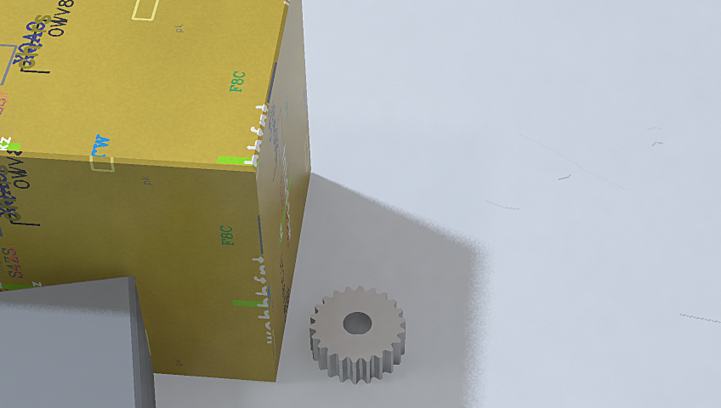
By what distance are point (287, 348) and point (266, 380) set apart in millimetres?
11

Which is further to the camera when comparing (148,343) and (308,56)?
(308,56)

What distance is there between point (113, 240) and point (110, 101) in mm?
30

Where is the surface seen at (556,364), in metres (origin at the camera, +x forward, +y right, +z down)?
(0.360, 0.047, 0.038)

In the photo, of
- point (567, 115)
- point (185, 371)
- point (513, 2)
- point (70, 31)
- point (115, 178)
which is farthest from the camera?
point (513, 2)

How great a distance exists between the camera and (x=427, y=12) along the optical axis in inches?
17.53

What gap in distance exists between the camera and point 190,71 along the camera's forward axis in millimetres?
321

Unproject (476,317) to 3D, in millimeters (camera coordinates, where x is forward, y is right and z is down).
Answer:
(370, 28, 28)

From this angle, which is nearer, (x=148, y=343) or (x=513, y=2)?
(x=148, y=343)

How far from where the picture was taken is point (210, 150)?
1.002 ft

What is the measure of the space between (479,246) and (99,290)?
0.343 ft

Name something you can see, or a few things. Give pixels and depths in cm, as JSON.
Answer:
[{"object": "gear", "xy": [354, 348], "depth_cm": 35.3}]

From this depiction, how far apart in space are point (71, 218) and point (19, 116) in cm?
2.4

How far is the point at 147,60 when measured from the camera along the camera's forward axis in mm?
324

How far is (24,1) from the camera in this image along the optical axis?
33.7 cm

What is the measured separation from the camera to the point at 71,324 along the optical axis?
32.1cm

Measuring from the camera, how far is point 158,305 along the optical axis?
339mm

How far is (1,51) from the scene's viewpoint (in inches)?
12.85
